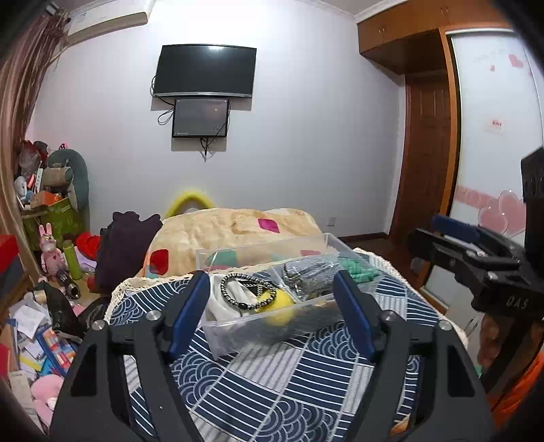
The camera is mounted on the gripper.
Does the gap between the lens and the point at <170, 254> exceed 30 cm?
[a] Yes
[b] No
[a]
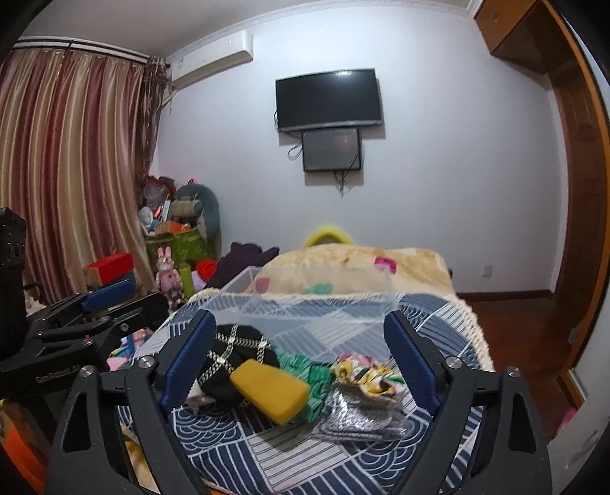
Does the gap between the lens and the point at <290, 226> exceed 300 cm?
[a] Yes
[b] No
[b]
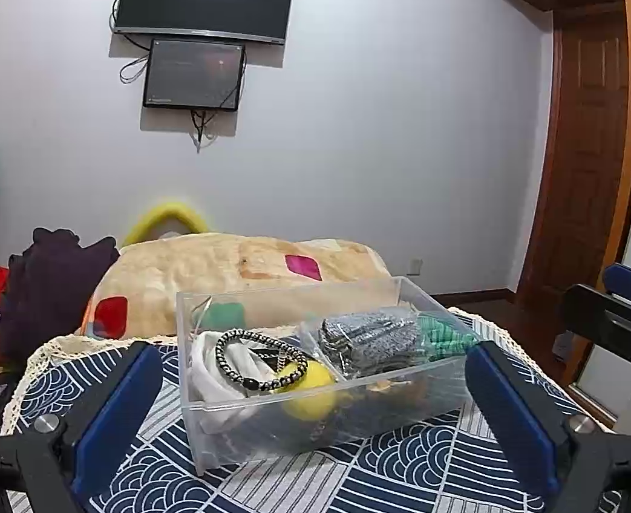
Does the gap between the lens and the point at <552, 330> exceed 500 cm?
[a] Yes
[b] No
[b]
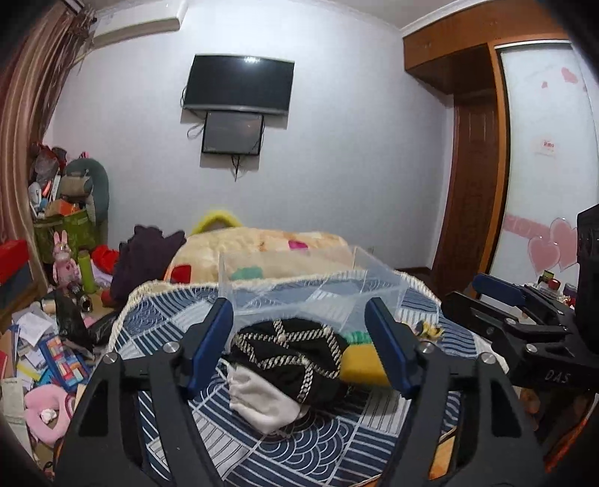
Does the gap between the lens and the point at <160, 257> exceed 100 cm?
[a] No
[b] Yes
[a]
